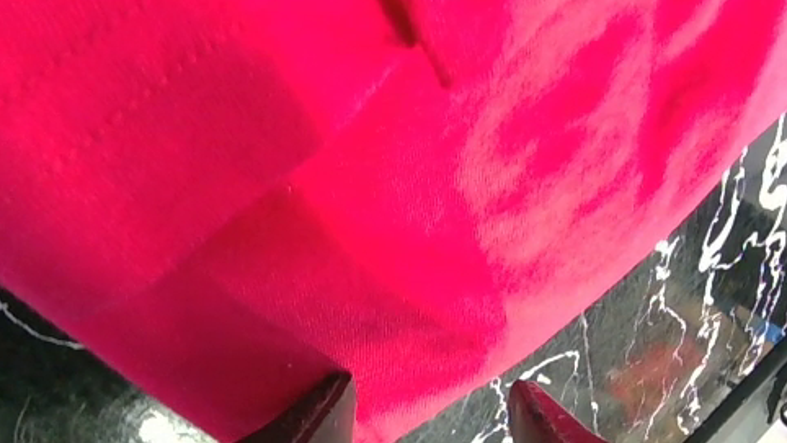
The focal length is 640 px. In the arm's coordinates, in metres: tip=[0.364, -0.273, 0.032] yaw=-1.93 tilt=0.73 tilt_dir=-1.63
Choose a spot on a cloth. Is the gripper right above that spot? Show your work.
Cloth: pixel (276, 147)
Where the gripper would land: (428, 391)
Gap right in the image ~ -0.028 m
Gap up in the image ~ 0.068 m
Image right, in the arm's axes = (cos(yaw), sin(yaw)) = (cos(-1.93), sin(-1.93)) = (-0.352, -0.936)
Image up, in the arm's axes = (-sin(yaw), cos(yaw)) = (0.936, -0.352)
Move = gap right * image right + gap up * image up = -0.028 * (-0.352, -0.936) + 0.068 * (0.936, -0.352) = (0.074, 0.002) m
Target = tip + move = (0.364, -0.273) + (0.074, 0.002) = (0.438, -0.271) m
Length of the move = sqrt(0.074**2 + 0.002**2) = 0.074 m
Lined up (within 0.02 m)? 0.074 >= 0.02, so no
